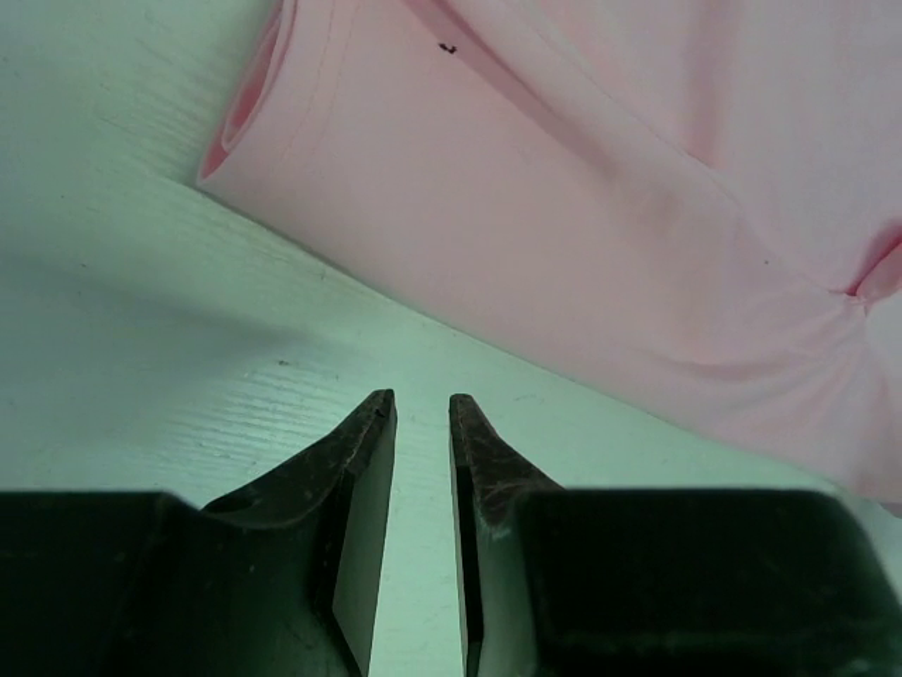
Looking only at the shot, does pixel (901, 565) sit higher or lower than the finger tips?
lower
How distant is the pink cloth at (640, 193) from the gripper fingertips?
approx. 5.5 in
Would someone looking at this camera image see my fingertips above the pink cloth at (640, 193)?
no
